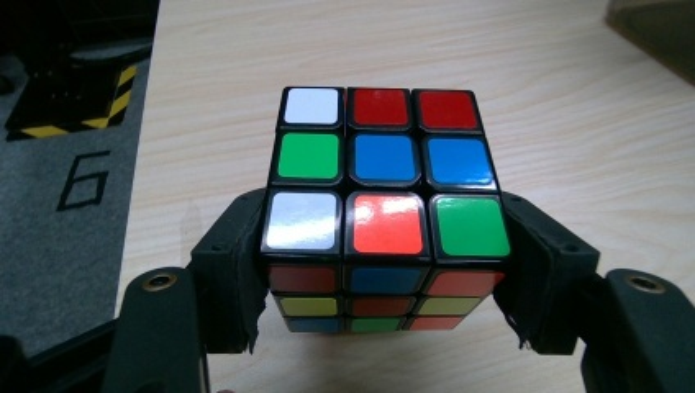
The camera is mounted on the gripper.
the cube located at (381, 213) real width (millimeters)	53
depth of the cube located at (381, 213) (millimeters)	77
